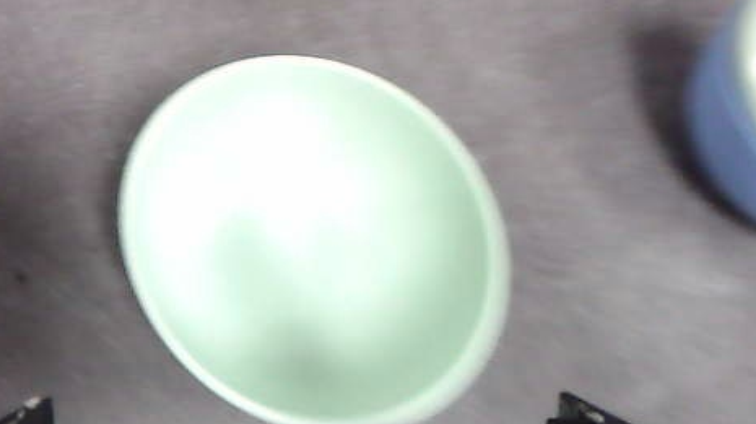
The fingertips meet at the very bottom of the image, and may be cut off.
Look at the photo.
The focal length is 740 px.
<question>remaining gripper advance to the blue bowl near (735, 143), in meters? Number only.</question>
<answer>0.229</answer>
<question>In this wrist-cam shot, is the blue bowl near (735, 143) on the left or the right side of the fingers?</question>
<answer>right</answer>
